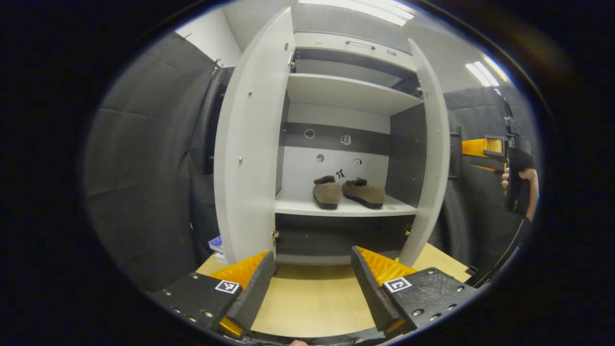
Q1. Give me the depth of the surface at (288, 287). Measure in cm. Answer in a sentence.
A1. In this image, the depth of the surface at (288, 287) is roughly 38.1 centimeters.

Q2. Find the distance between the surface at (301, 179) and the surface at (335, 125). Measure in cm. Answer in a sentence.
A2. Measured point to point, the surface at (301, 179) and the surface at (335, 125) are 33.3 centimeters apart.

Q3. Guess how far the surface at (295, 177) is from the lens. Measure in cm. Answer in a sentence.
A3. From the lens, the surface at (295, 177) is about 71.2 centimeters away.

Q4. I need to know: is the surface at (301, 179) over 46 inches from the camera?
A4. no

